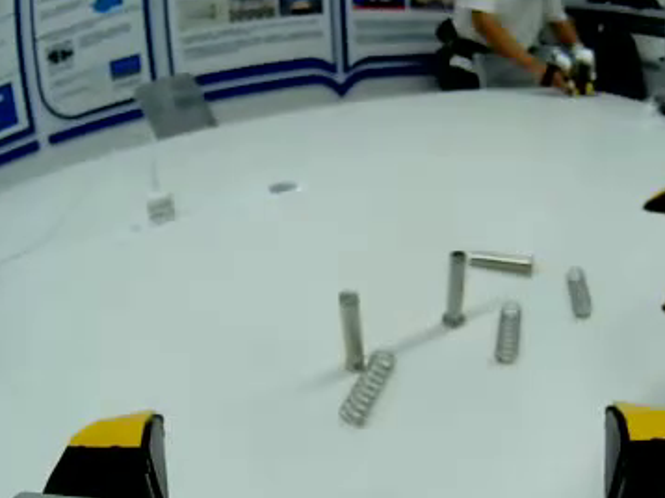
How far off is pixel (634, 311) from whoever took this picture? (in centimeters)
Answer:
25.0 cm
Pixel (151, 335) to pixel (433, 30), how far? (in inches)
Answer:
105.5 in
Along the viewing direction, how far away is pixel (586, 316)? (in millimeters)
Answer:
257 mm
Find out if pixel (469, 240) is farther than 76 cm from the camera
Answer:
no
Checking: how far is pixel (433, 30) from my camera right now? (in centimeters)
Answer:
232.0 cm
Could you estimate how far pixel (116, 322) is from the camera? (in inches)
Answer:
12.4 in
